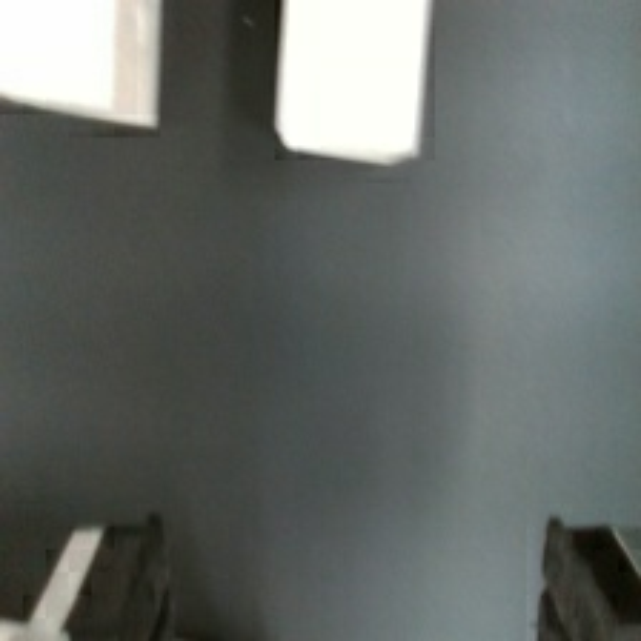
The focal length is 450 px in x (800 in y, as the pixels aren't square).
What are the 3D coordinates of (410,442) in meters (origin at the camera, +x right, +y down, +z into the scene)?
(0.027, 0.023, 0.144)

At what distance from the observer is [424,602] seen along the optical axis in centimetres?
14.9

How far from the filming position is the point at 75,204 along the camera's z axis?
0.131m

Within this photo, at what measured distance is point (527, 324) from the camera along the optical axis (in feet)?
0.464

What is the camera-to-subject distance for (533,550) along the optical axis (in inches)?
5.88

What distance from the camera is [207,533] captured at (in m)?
0.143

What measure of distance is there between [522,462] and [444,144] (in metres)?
0.063

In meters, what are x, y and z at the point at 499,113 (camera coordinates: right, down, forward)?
(0.051, -0.033, 0.133)

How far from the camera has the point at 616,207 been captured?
13.6cm

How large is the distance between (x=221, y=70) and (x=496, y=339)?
0.095 m

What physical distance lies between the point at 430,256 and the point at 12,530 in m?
0.136

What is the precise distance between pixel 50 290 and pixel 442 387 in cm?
11.9

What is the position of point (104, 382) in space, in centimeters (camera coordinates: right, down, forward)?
(-6.7, 1.1, 13.7)

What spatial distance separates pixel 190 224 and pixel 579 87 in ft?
0.383

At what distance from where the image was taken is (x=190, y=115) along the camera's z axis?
0.432 ft

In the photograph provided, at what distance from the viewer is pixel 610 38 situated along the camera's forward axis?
13.2 cm

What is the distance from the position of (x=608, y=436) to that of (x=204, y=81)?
0.140 metres

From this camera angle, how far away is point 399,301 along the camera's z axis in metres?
0.140
